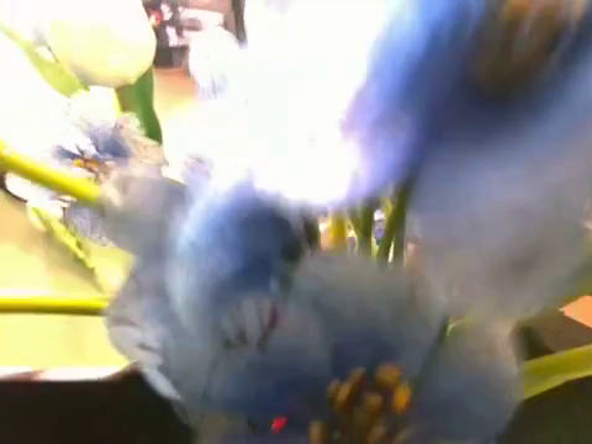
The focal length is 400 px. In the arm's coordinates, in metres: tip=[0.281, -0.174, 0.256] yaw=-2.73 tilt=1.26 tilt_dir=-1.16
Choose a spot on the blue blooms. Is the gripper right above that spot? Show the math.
Blue blooms: pixel (321, 333)
Spot straight below the gripper: below the image
Error right in the image: about -0.015 m
Error up in the image: about -0.036 m (measured parallel to the ground, though from here the point appears above the landing spot)
Image right, in the arm's axes = (cos(yaw), sin(yaw)) = (cos(-2.73), sin(-2.73)) = (-0.916, -0.400)
Image up, in the arm's axes = (-sin(yaw), cos(yaw)) = (0.400, -0.916)
Move = error right * image right + error up * image up = -0.015 * (-0.916, -0.400) + (-0.036) * (0.400, -0.916) = (-0.001, 0.039) m
New position = tip + move = (0.281, -0.174) + (-0.001, 0.039) = (0.280, -0.135) m
Distance to move = sqrt((-0.001)^2 + 0.039^2) = 0.039 m
Lined up (within 0.02 m)? 0.039 >= 0.02, so no
